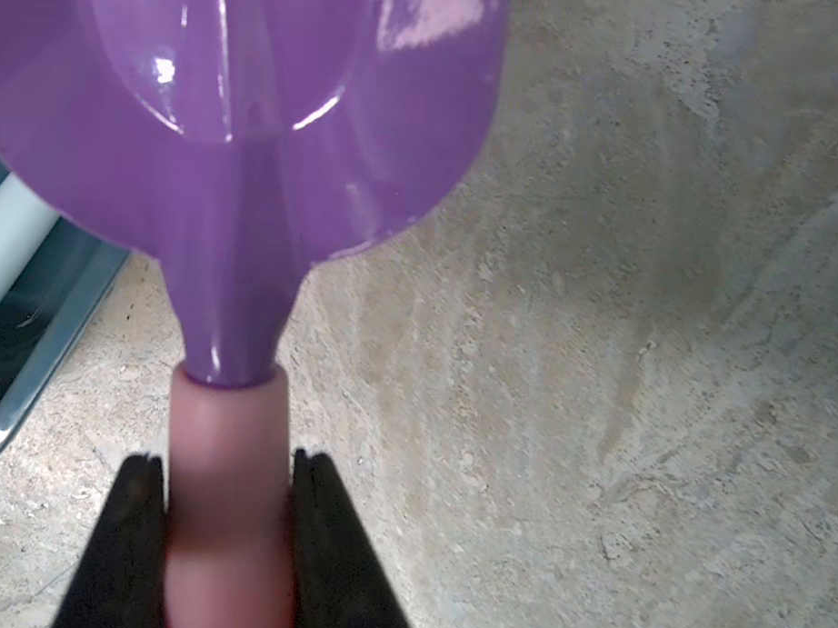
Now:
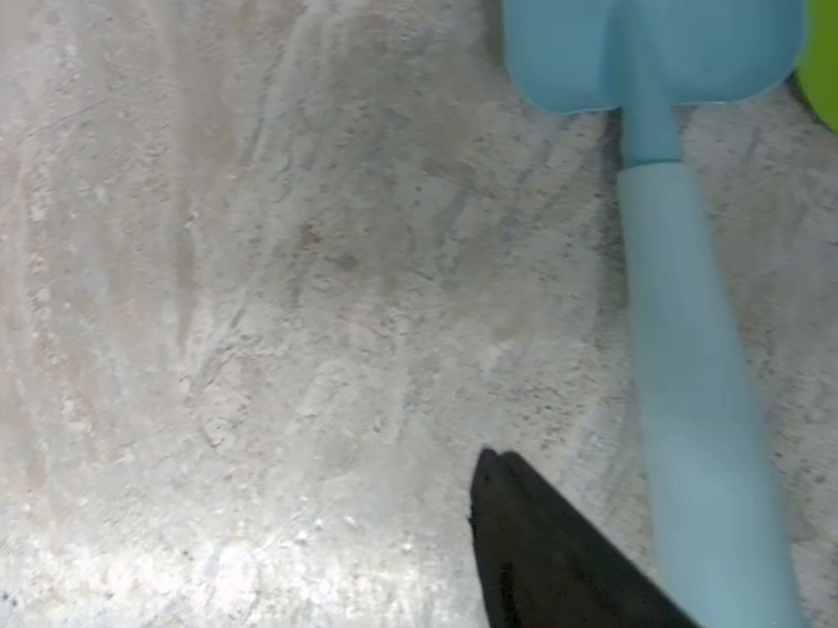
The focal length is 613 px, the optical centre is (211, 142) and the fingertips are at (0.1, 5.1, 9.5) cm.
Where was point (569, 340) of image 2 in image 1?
out of view
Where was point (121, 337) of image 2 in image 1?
[541, 421]
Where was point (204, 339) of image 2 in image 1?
[627, 460]
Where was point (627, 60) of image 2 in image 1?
out of view
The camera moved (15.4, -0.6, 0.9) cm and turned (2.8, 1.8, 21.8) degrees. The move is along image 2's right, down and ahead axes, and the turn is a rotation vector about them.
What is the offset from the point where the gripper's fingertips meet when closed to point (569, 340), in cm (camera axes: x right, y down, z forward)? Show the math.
In image 1: out of view, so can't triangulate
Estimated depth ≈ 16.5 cm
Right of the camera ≈ 9.6 cm
Down from the camera ≈ 5.0 cm
Offset = (right, down, depth) - fingertips = (9.6, 5.0, 16.5) - (0.1, 5.1, 9.5) = (9.5, -0.1, 7.0) cm
Between the fingers? no
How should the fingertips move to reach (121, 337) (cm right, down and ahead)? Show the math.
In image 1: (541, 421)
Lens distortion: small
With the camera's turn undone = (541, 421) rotated by (-2.8, -1.8, -21.8) degrees = (608, 311)
Disparity in x = 608 - 121 = 487 px
Pixels from centre = 608 - 211 = 397 px
Depth = (focal length × move right - pixels from centre × move ahead) / disparity = (613 × 15.4 - 397 × 0.9) / 487 = (9440.2 - 357.3) / 487 = 9082.9 / 487 = 18.7 cm
Right of the camera ≈ -2.8 cm
Down from the camera ≈ 5.5 cm
Offset = (right, down, depth) - fingertips = (-2.8, 5.5, 18.7) - (0.1, 5.1, 9.5) = (-2.9, 0.4, 9.2) cm
Between the fingers? no
